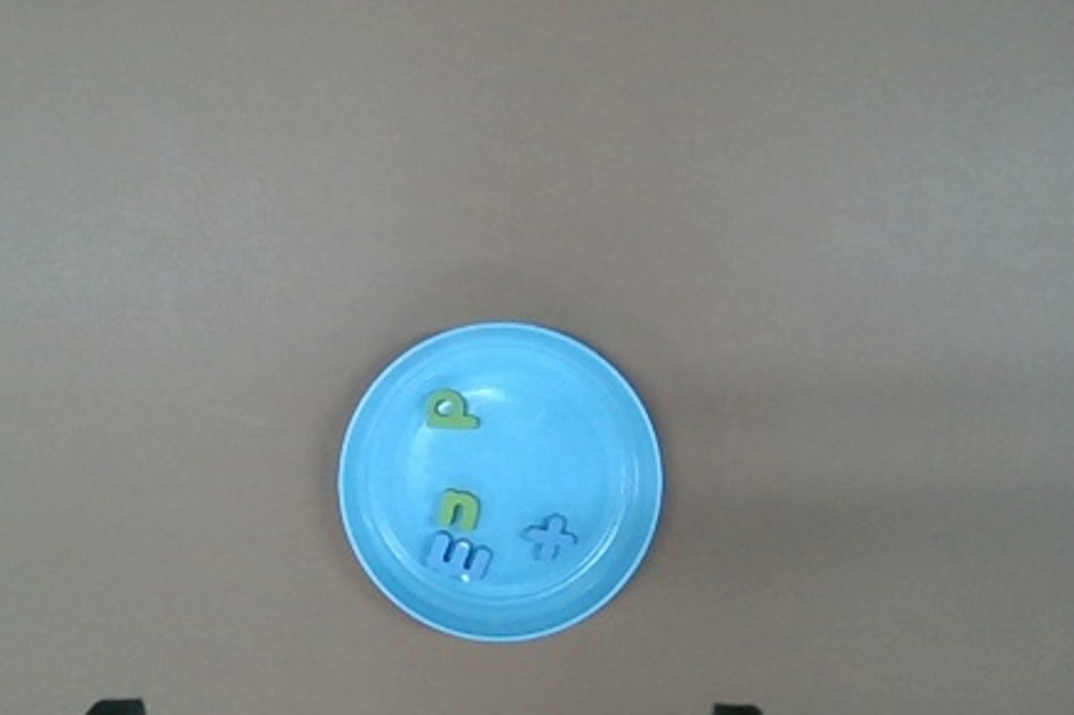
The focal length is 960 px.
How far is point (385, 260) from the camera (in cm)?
60.2
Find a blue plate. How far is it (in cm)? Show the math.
Location: (498, 472)
Endpoints: (341, 482), (661, 482)
Apparent size = 661 − 341 = 320 px
Real size ≈ 19.9 cm
Depth = focal length × real size / apparent size = 960 × 19.9 / 320 = 59.7 cm
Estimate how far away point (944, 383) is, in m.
0.62
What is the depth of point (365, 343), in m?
0.61
